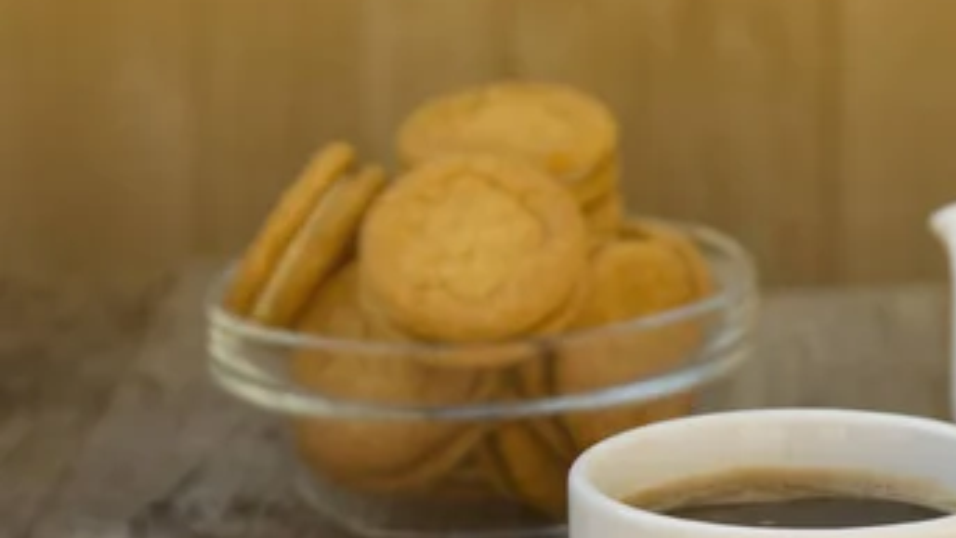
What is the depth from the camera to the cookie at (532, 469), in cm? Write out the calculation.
Edge pixels: (552, 420), (552, 517)
True span across the view ≈ 2.4 cm
Span in the image = 517 - 420 = 97 px
Focal length ≈ 4850 px
Depth = focal length × true span / span in the image = 4850 × 2.4 / 97 = 120.0 cm
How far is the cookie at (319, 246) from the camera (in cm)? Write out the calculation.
Edge pixels: (376, 164), (265, 324)
True span across the view ≈ 4.8 cm
Span in the image = √((376 - 265)² + (324 - 164)²) = 195 px
Depth = focal length × true span / span in the image = 4850 × 4.8 / 195 = 119.4 cm
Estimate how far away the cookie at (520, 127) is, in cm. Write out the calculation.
Edge pixels: (403, 120), (618, 143)
True span across the view ≈ 5.4 cm
Span in the image = √((618 - 403)² + (143 - 120)²) = 216 px
Depth = focal length × true span / span in the image = 4850 × 5.4 / 216 = 121.2 cm
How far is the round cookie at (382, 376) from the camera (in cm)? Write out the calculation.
Edge pixels: (298, 321), (472, 449)
True span across the view ≈ 5.3 cm
Span in the image = √((472 - 298)² + (449 - 321)²) = 216 px
Depth = focal length × true span / span in the image = 4850 × 5.3 / 216 = 119.0 cm
